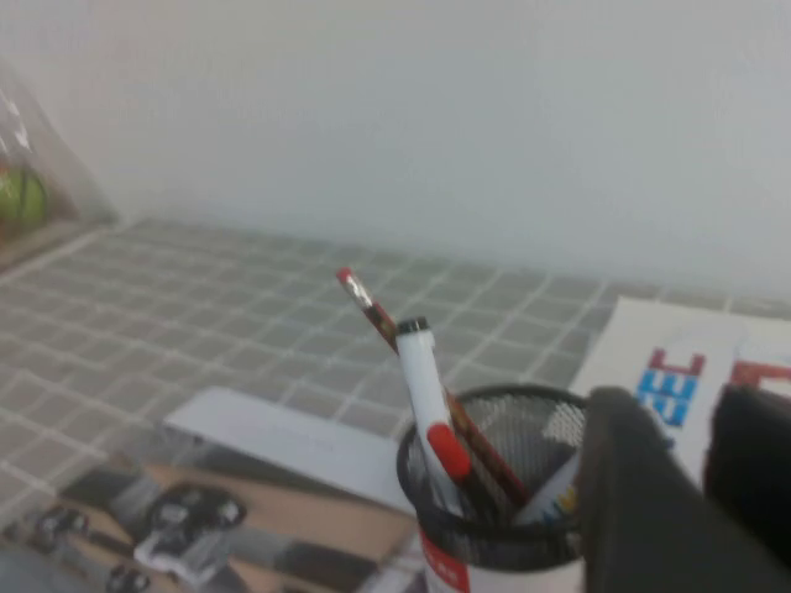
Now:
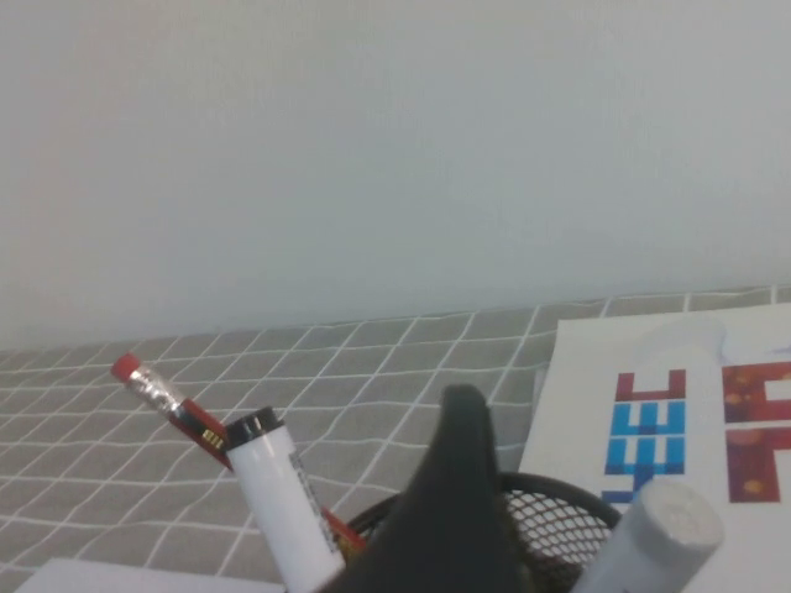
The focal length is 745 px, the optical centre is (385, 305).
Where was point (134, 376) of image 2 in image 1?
[349, 280]
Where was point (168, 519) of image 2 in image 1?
[293, 378]
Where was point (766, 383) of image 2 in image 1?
[762, 378]
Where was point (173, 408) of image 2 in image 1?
[369, 305]
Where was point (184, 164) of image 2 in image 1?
[341, 102]
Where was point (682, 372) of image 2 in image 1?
[703, 357]
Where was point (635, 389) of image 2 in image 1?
[664, 362]
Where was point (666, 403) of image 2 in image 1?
[684, 377]
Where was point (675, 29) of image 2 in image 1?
[771, 84]
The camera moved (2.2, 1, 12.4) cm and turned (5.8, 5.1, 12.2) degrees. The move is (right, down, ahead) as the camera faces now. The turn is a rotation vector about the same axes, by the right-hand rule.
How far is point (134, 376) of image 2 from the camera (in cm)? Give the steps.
Match in image 1: (349, 280)
Lens distortion: small
Corrected for the turn = (349, 280) rotated by (-5.8, -5.1, -12.2) degrees = (286, 370)
Disparity in x = 286 − 134 = 152 px
Pixels from centre = 286 − 385 = -99 px
Depth = (focal length × move right − pixels from centre × move ahead) / disparity = (745 × 2.2 − (-99) × 12.4) / 152 = (1639 − (-1227.6)) / 152 = 2866.6 / 152 = 18.9 cm
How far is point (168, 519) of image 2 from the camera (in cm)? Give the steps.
Match in image 1: (293, 378)
Lens distortion: small
Corrected for the turn = (293, 378) rotated by (-5.8, -5.1, -12.2) degrees = (249, 482)
Disparity in x = 249 − 168 = 81 px
Pixels from centre = 249 − 385 = -136 px
Depth = (focal length × move right − pixels from centre × move ahead) / disparity = (745 × 2.2 − (-136) × 12.4) / 81 = (1639 − (-1686.4)) / 81 = 3325.4 / 81 = 41.1 cm
